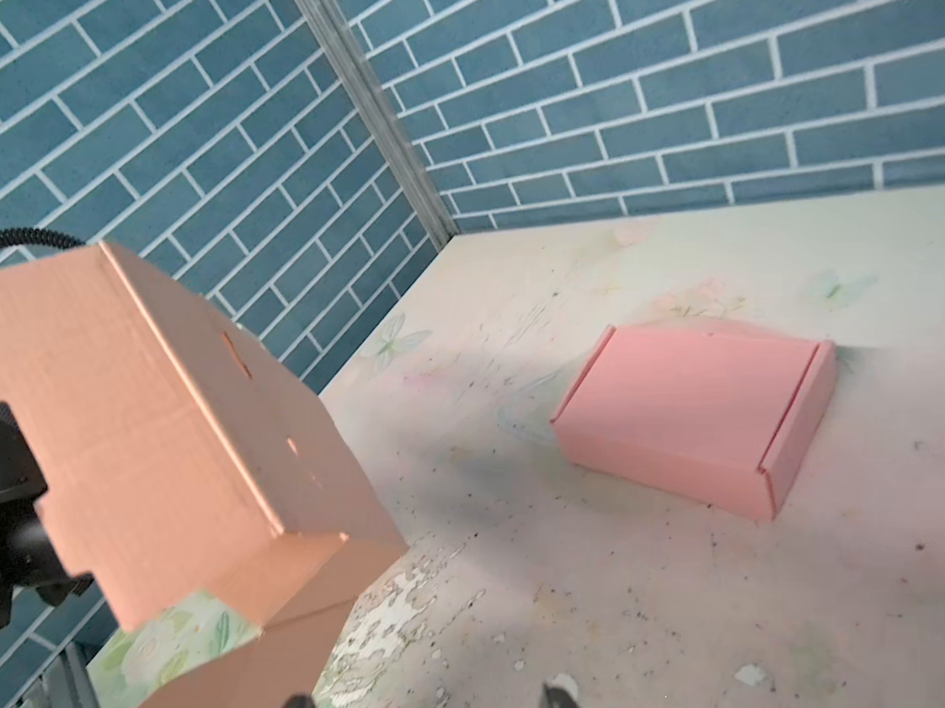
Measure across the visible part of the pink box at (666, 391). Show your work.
True size ≈ 15.6 cm
Opposite edges: (584, 366), (812, 436)
Size in the image = sqrt((812 - 584)^2 + (436 - 366)^2) = 239 px
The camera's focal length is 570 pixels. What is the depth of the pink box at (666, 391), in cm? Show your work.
Depth = focal length * true size / size in the image = 570 * 15.6 / 239 = 37.2 cm
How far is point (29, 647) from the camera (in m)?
0.647
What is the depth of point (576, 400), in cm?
43.6
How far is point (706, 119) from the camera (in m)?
0.562
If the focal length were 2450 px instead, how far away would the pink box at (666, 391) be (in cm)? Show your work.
Depth = focal length * true size / size in the image = 2450 * 15.6 / 239 = 159.9 cm
